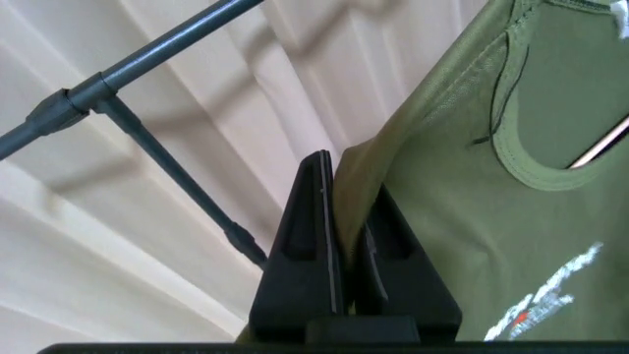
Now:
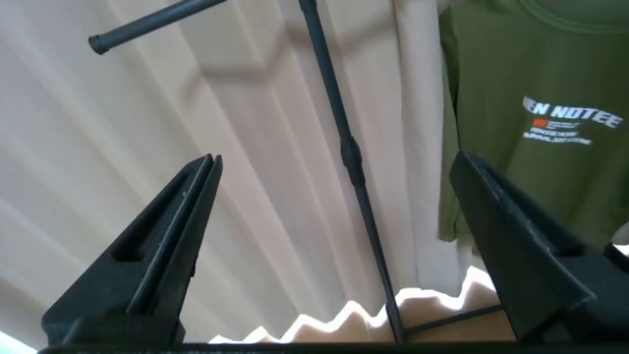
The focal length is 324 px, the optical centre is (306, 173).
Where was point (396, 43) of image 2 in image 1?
[264, 101]
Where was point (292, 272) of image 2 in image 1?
[237, 327]
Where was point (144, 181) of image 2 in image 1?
[31, 304]
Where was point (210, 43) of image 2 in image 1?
[52, 155]
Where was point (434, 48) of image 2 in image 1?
[298, 106]
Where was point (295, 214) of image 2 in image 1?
[219, 278]
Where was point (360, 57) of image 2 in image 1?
[232, 119]
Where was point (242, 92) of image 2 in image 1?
[113, 189]
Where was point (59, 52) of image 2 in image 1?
out of view
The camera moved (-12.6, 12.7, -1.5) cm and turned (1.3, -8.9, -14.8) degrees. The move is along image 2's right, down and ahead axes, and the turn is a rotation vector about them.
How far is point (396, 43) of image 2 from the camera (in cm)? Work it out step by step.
In image 1: (264, 101)
Lens distortion: small
Without the rotation = (264, 101) rotated by (-1.3, 8.9, 14.8) degrees = (333, 107)
Parallax in y = 107 - 43 = 64 px
Pixels from centre = 107 - 173 = -66 px
Depth = (focal length * move down - pixels from centre * move ahead) / parallax = (324 * 12.7 - (-66) * (-1.5)) / 64 = (4114.8 - 99) / 64 = 4015.8 / 64 = 62.7 cm
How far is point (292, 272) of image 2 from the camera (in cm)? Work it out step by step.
In image 1: (237, 327)
Lens distortion: small
Without the rotation = (237, 327) rotated by (-1.3, 8.9, 14.8) degrees = (250, 315)
Parallax in y = 315 - 272 = 43 px
Pixels from centre = 315 - 173 = 142 px
Depth = (focal length * move down - pixels from centre * move ahead) / parallax = (324 * 12.7 - 142 * (-1.5)) / 43 = (4114.8 - (-213)) / 43 = 4327.8 / 43 = 100.6 cm
